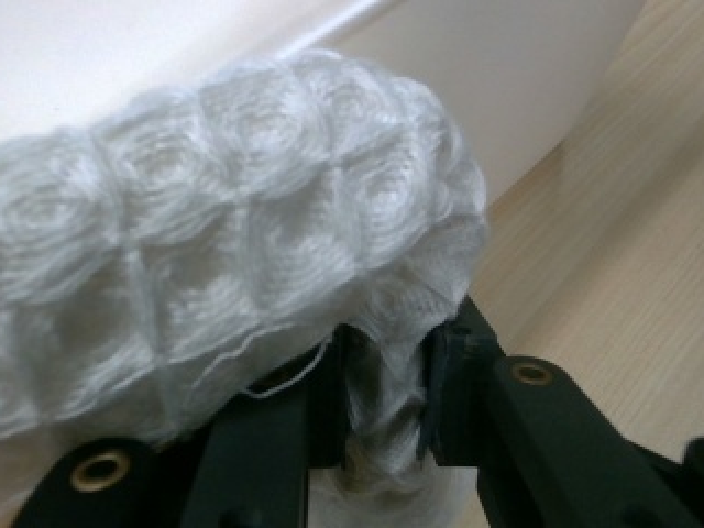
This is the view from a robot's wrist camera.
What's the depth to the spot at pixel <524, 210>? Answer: 22.0 centimetres
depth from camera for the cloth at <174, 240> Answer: 5.9 centimetres
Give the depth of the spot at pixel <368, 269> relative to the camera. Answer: 6.9 centimetres
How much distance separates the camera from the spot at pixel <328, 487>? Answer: 8.6 centimetres
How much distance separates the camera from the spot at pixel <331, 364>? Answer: 7.5 centimetres
